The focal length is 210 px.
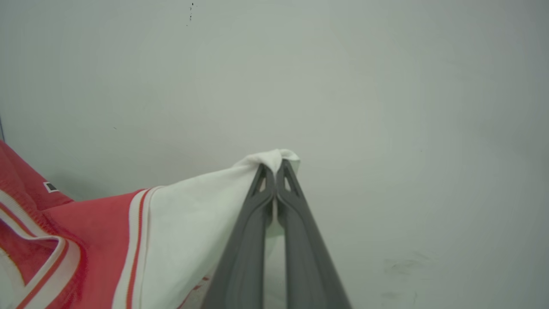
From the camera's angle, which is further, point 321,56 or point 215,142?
point 215,142

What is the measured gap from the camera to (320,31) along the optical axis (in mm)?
394

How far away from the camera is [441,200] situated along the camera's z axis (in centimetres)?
42.6

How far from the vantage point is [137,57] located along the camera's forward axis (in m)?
0.508

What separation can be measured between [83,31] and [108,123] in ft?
0.813

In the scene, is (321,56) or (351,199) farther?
(351,199)

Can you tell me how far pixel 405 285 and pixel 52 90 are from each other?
45.34 inches

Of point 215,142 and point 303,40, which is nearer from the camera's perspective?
point 303,40

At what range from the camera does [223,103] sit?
19.19 inches

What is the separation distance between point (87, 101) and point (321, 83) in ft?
2.176

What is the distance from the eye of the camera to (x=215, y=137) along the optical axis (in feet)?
1.694

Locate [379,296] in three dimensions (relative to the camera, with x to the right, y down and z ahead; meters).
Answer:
(0.275, 0.376, 0.530)

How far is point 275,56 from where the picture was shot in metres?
0.429

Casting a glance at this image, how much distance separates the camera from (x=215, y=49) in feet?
1.497

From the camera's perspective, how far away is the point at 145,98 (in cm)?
53.7

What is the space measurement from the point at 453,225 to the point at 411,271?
0.148 metres

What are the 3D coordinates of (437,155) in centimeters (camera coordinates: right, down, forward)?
(32.2, 0.5, 40.5)
